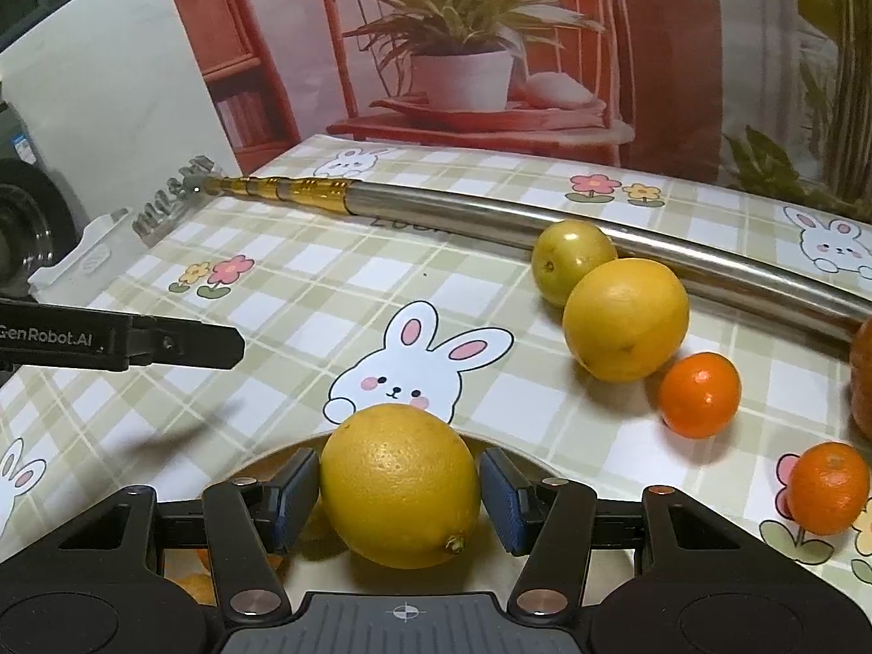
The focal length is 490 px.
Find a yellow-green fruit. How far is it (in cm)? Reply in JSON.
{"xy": [569, 249], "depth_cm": 23.0}
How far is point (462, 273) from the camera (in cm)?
30.2
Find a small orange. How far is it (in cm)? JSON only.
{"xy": [700, 397], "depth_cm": 16.6}
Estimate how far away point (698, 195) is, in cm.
31.4
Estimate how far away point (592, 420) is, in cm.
20.5
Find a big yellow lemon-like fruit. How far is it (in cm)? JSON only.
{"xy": [398, 476], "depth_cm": 12.3}
